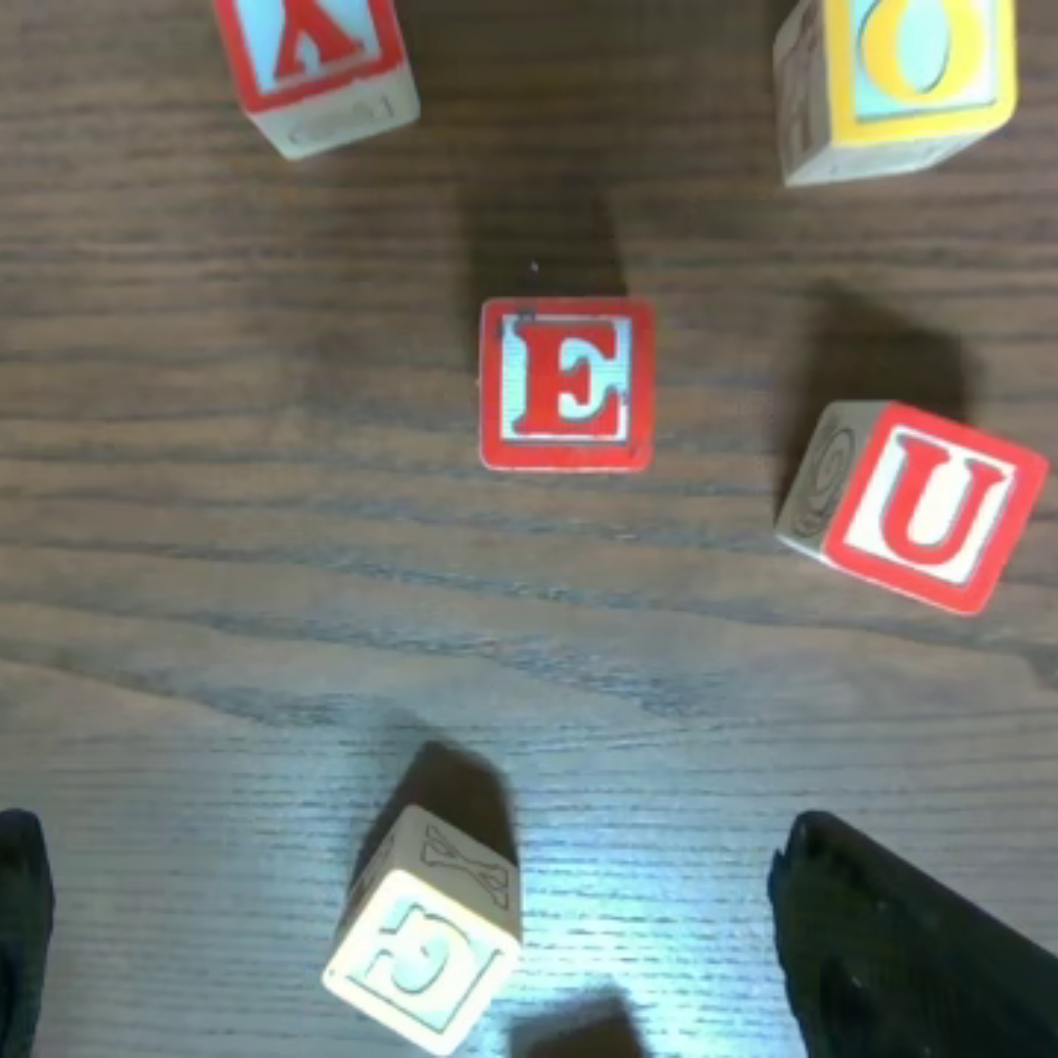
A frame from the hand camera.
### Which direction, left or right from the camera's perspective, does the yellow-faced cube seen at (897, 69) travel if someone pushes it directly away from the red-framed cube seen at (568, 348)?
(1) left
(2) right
2

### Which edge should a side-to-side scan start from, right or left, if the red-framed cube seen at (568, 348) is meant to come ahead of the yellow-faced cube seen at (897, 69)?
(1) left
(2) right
1

